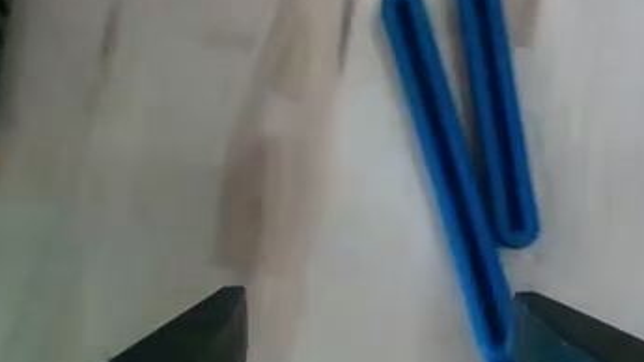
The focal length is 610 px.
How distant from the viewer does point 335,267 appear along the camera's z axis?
0.437ft

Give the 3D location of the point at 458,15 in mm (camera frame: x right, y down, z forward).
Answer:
(31, -37, 137)

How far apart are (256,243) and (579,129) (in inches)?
3.03

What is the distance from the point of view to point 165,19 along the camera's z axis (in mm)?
136

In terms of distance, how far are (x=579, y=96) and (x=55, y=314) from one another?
12.7 cm

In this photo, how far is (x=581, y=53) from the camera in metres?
0.137

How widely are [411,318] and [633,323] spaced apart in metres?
0.050

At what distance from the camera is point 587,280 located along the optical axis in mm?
134

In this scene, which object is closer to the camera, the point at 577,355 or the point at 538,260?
the point at 577,355

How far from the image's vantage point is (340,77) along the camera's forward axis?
136 mm

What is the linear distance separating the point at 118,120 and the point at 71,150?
0.012 meters

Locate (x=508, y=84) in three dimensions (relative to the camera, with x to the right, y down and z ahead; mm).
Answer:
(40, -21, 131)

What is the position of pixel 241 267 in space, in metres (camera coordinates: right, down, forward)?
(-0.018, 0.019, 0.133)

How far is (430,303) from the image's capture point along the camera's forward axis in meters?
0.133

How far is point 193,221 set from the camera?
13.3 cm

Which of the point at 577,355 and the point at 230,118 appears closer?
the point at 577,355

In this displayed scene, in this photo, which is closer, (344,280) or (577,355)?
(577,355)

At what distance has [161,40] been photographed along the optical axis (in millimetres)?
136

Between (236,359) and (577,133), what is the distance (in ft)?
0.300

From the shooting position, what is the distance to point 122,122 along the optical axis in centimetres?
13.4

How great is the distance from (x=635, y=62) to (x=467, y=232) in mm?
56
